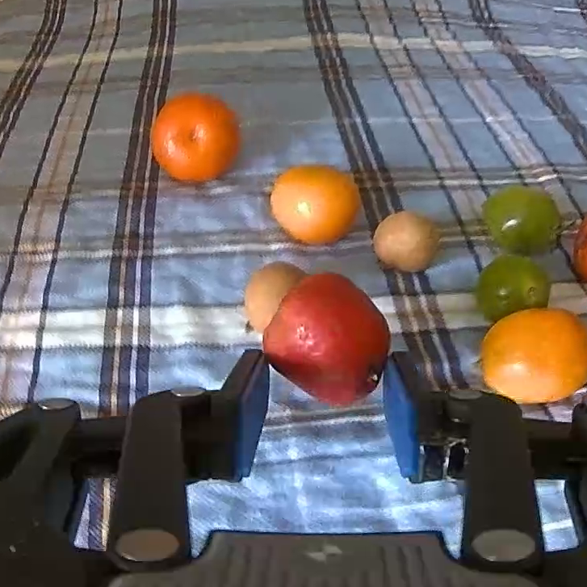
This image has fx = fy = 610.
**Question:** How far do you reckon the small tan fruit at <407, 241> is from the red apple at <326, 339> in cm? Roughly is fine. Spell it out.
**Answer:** Nine centimetres.

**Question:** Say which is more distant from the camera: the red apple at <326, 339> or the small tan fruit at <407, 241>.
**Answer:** The small tan fruit.

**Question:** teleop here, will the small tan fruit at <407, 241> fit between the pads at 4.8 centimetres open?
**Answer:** Yes.

